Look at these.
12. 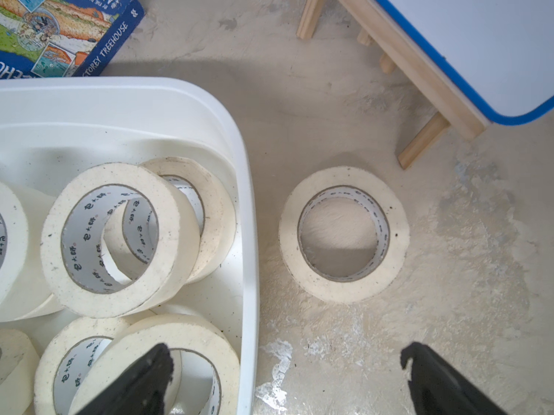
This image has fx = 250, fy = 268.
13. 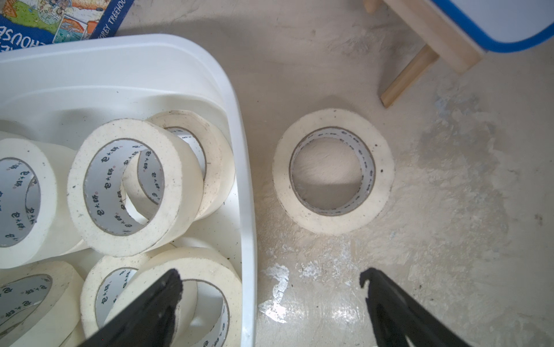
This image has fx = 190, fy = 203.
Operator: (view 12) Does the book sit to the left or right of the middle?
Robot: left
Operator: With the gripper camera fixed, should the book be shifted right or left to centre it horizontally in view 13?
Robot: right
